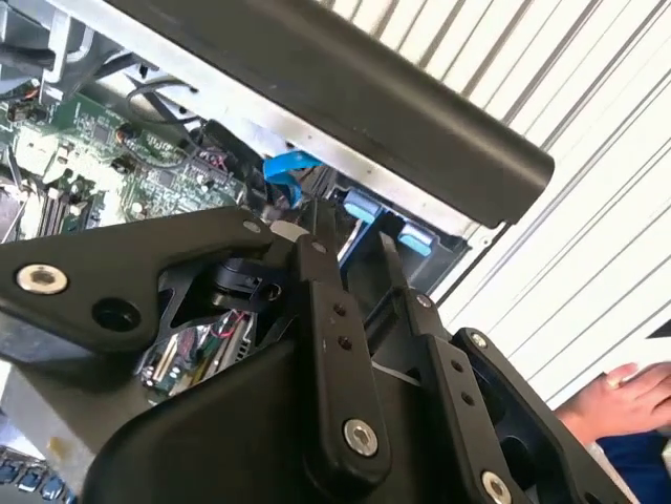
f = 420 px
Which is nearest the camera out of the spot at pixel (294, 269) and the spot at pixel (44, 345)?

The spot at pixel (44, 345).

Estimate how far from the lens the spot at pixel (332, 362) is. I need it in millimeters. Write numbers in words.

Seventy-seven millimetres.

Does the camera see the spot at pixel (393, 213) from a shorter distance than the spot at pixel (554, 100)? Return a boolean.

True

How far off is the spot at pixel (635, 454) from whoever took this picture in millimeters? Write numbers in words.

Six hundred fifty-one millimetres.

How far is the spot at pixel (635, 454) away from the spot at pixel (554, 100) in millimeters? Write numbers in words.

Six hundred thirty-five millimetres.

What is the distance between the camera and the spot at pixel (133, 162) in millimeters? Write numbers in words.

Three hundred thirty-eight millimetres.

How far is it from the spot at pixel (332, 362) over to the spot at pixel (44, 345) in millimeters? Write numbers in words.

Forty-seven millimetres.

